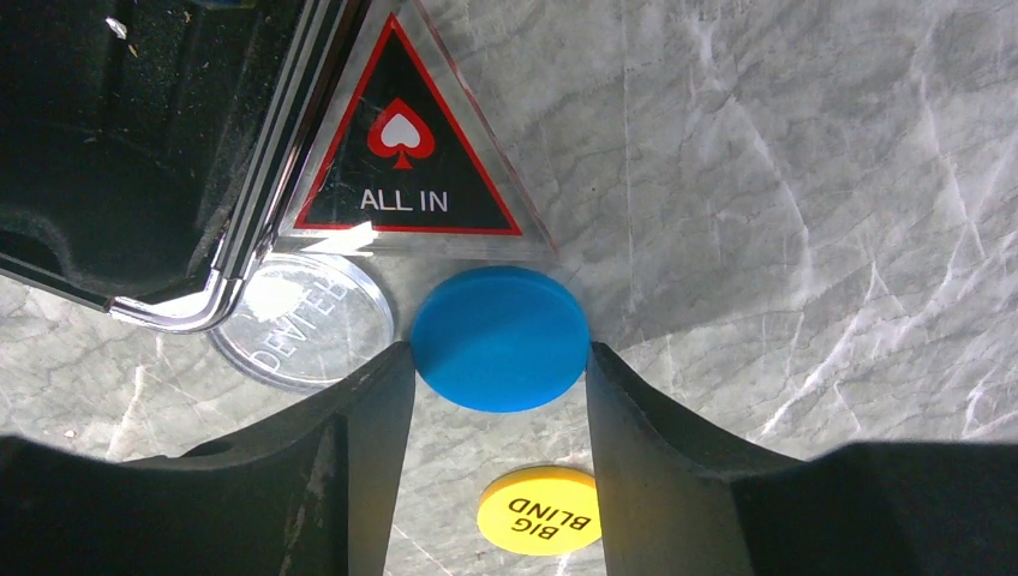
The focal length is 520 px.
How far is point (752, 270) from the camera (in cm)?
13.8
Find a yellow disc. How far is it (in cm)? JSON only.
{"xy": [539, 521], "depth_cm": 19.5}
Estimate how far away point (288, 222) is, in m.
0.126
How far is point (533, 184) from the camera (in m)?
0.123
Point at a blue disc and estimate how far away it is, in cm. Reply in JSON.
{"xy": [499, 339], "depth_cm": 14.2}
